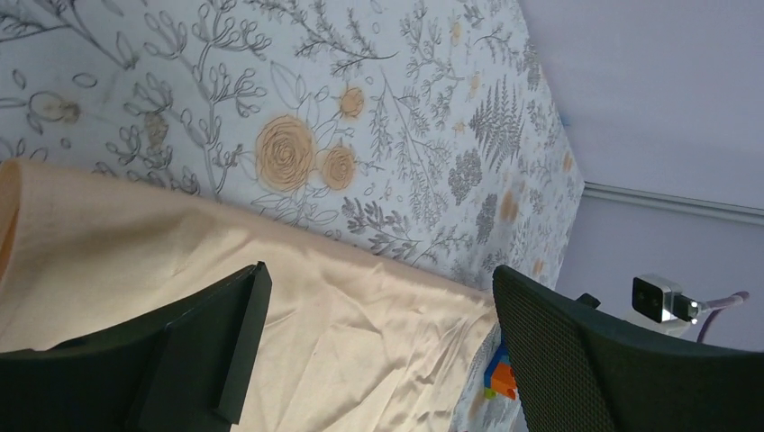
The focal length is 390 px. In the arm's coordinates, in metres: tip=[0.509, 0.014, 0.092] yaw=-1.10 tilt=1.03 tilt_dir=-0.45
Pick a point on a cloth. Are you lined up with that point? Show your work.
Cloth: at (118, 245)
Going straight down, the gripper lands at: (255, 227)
Gap right in the image ≈ -0.060 m
Gap up in the image ≈ 0.010 m, ignoring height (the point only appears below the landing spot because of the viewpoint)
Image right, in the arm's axes = (cos(yaw), sin(yaw)) = (cos(-1.10), sin(-1.10)) = (0.454, -0.891)
Image up, in the arm's axes = (-sin(yaw), cos(yaw)) = (0.891, 0.454)
Move = gap right * image right + gap up * image up = -0.060 * (0.454, -0.891) + 0.010 * (0.891, 0.454) = (-0.018, 0.058) m
New position = tip + move = (0.509, 0.014) + (-0.018, 0.058) = (0.491, 0.072) m
Length of the move = sqrt((-0.018)^2 + 0.058^2) = 0.061 m
Lined up (within 0.02 m)? 0.061 >= 0.02, so no
